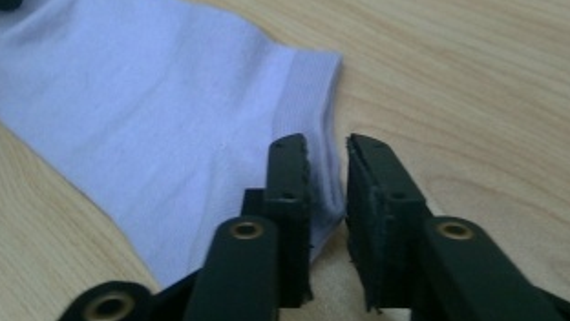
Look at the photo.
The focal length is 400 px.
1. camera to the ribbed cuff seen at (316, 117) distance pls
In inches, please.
about 4.5 in
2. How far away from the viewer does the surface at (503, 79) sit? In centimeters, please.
about 12.9 cm
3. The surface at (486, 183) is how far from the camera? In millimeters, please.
about 116 mm
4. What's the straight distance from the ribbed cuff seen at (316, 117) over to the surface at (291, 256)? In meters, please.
about 0.051 m
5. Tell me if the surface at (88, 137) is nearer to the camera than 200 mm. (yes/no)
yes
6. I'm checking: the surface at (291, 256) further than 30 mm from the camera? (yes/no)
yes
